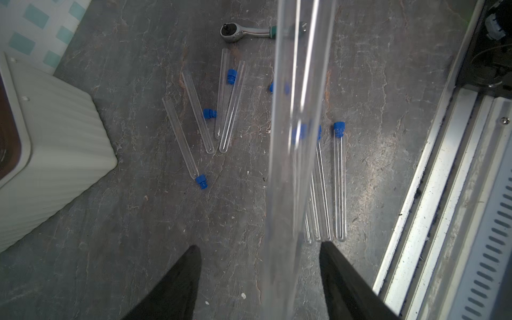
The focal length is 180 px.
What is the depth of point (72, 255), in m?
0.322
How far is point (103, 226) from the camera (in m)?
0.320
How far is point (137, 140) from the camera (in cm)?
33.1
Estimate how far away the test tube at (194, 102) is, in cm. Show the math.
Real span ≈ 15.9 cm
Opposite edges: (184, 70), (211, 153)
Apparent span = √((211 - 184)² + (153 - 70)²) = 87 px
Distance from the camera = focal length × real span / apparent span = 180 × 15.9 / 87 = 32.9 cm
